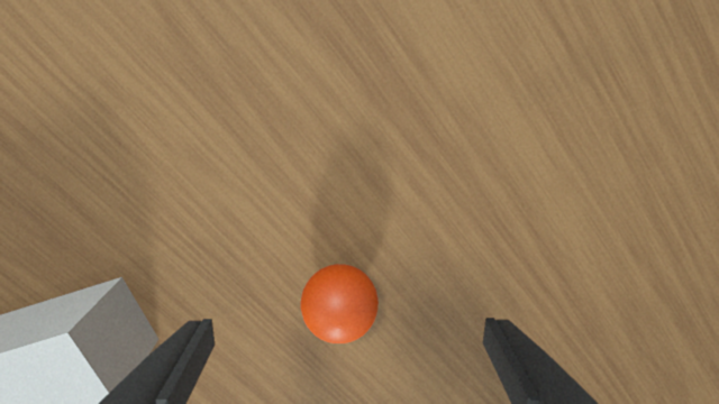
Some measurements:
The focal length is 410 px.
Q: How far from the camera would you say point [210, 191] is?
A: approximately 18.2 centimeters
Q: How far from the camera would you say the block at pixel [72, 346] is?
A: approximately 15.7 centimeters
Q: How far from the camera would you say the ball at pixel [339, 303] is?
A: approximately 16.8 centimeters
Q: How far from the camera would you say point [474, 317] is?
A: approximately 21.1 centimeters
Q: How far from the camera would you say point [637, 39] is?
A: approximately 16.9 centimeters
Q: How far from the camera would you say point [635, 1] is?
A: approximately 16.4 centimeters
